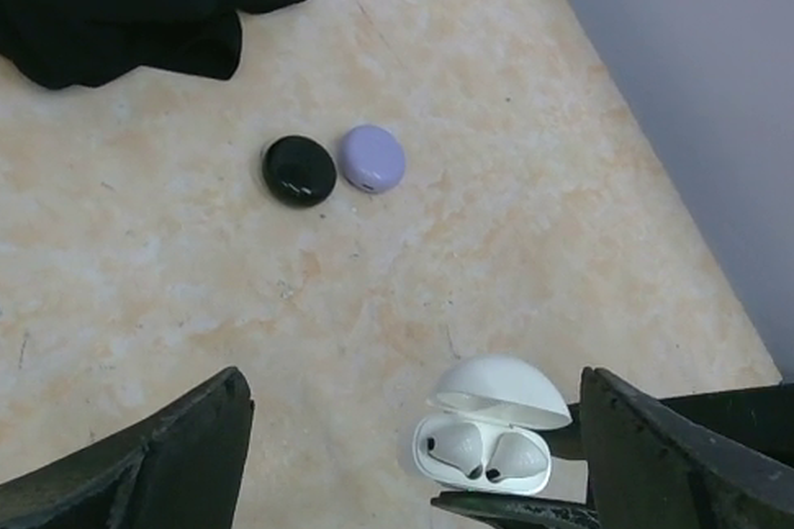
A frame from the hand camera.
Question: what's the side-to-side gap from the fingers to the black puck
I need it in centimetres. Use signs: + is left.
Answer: 7.8

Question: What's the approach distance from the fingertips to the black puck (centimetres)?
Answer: 25.0

